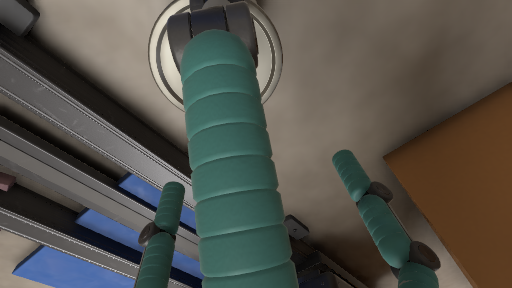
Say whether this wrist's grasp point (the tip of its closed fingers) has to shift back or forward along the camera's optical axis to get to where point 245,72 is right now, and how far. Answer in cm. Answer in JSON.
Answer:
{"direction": "back", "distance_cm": 12.5}

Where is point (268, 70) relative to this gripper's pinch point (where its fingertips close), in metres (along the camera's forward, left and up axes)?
(0.002, -0.013, 0.041)

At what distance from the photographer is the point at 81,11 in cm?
25.0

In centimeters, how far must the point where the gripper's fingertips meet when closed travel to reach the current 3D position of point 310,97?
17.3

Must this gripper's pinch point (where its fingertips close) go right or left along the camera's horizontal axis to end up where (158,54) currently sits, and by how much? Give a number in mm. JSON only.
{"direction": "left", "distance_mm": 55}

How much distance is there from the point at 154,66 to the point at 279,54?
0.078 metres

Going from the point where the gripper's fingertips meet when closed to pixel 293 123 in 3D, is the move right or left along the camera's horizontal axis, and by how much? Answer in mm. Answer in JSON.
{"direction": "right", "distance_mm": 53}

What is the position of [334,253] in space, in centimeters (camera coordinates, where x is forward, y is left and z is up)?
(54.4, -15.9, -22.2)

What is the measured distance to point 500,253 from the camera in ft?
0.818

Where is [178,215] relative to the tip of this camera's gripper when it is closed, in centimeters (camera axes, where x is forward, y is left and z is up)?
(-0.1, 4.6, -5.4)

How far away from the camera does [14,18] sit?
238 mm

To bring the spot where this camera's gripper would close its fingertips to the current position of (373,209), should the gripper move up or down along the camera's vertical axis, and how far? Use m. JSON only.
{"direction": "down", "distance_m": 0.044}

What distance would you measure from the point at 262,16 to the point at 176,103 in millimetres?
79

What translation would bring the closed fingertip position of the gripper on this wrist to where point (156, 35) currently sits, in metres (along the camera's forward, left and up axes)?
(-0.019, 0.053, 0.055)

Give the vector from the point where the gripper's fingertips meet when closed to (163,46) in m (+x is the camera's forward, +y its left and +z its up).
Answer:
(-0.014, 0.051, 0.051)

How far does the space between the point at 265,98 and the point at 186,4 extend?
7.5cm

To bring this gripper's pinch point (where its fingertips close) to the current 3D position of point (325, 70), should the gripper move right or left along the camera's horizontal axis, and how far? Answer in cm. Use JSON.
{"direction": "right", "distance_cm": 8.4}

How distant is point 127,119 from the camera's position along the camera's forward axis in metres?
0.301

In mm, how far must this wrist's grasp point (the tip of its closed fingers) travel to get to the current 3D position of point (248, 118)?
128

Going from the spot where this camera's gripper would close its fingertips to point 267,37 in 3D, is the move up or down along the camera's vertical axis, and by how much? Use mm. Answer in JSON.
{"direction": "up", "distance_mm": 57}
